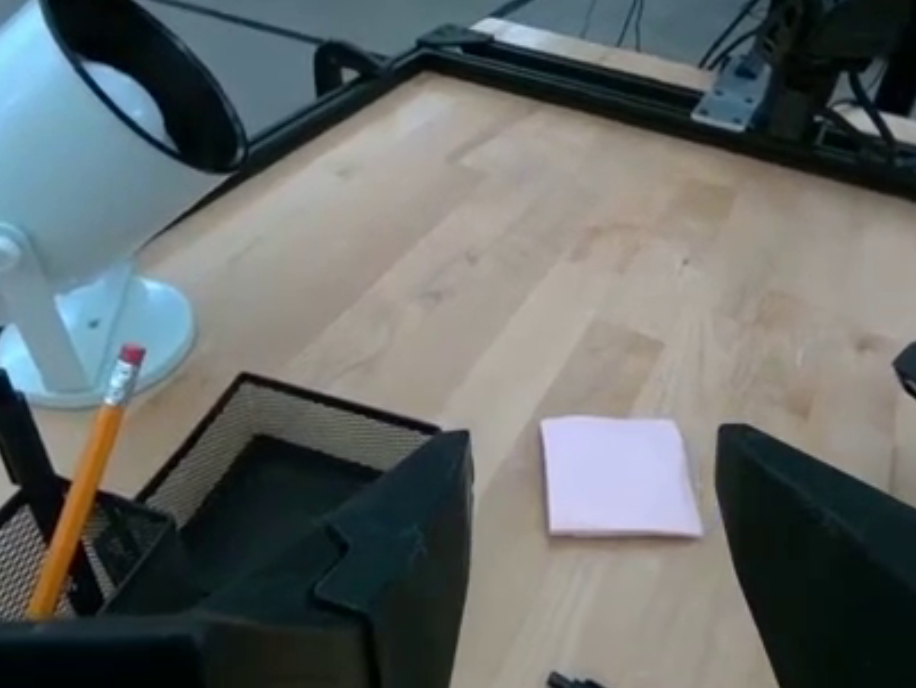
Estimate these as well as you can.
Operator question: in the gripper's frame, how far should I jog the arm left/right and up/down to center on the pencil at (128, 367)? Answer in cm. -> 13.2 cm to the left and 3.5 cm down
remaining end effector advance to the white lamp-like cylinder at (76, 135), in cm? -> 20.7 cm
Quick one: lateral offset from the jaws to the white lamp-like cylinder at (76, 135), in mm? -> 191 mm to the left
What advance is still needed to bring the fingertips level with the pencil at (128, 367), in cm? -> 11.1 cm
